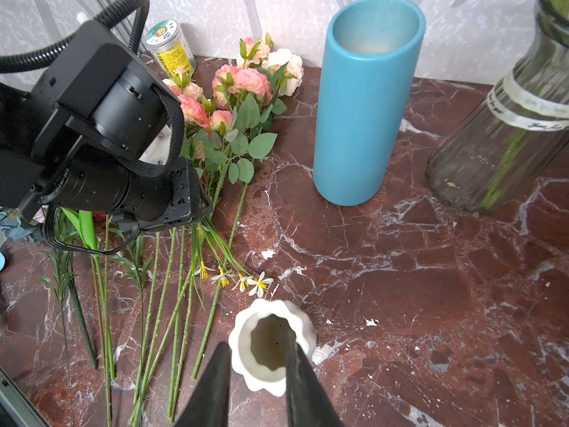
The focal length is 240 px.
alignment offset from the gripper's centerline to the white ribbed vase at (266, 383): 0.6 centimetres right, 6.2 centimetres down
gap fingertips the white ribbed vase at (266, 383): 6.7 centimetres
